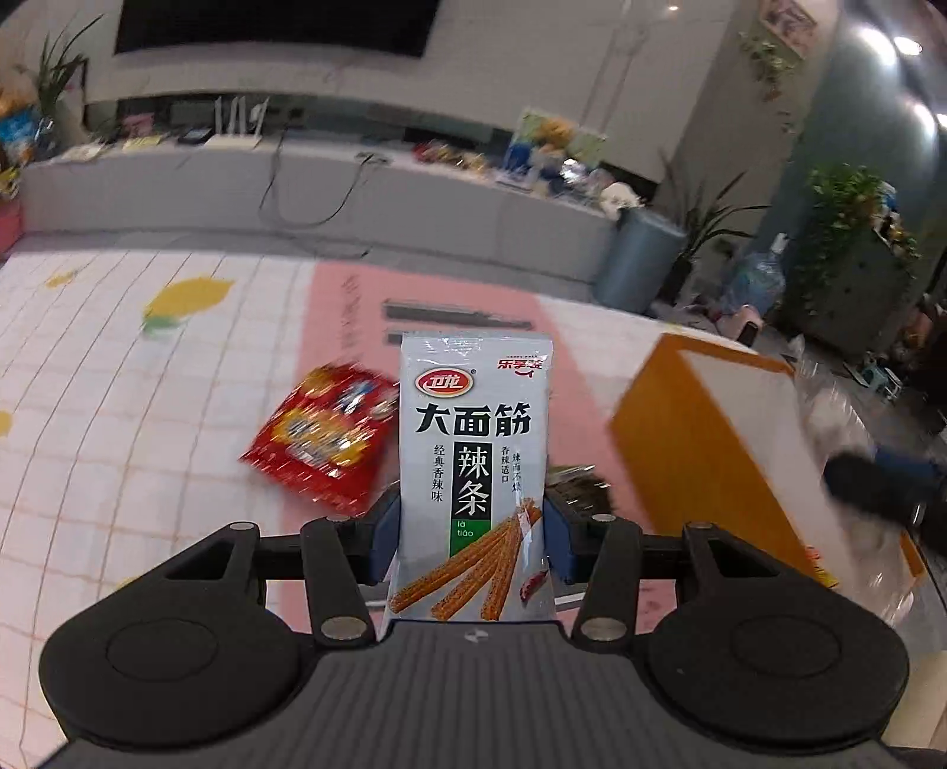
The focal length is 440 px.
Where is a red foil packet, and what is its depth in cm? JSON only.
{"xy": [324, 442], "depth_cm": 28.0}
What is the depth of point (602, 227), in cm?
156.5
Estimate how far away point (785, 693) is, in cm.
4.1
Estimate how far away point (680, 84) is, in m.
1.400
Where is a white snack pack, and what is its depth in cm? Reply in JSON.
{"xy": [474, 393], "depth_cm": 14.5}
